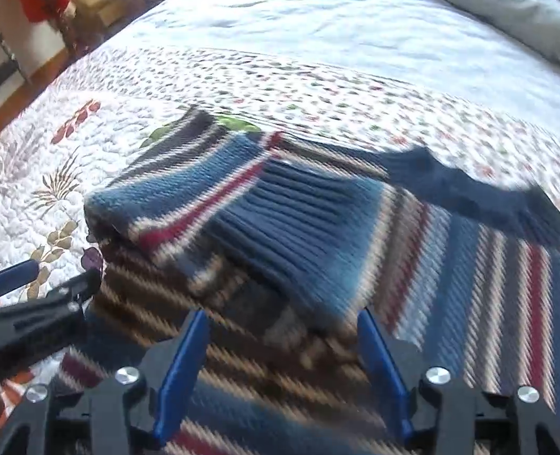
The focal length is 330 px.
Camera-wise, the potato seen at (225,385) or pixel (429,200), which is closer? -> I can't find the potato in this picture.
Range to the striped knit sweater seen at (466,290), in mm? -> 197 millimetres.
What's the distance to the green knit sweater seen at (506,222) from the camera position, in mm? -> There isn't a green knit sweater in this view.
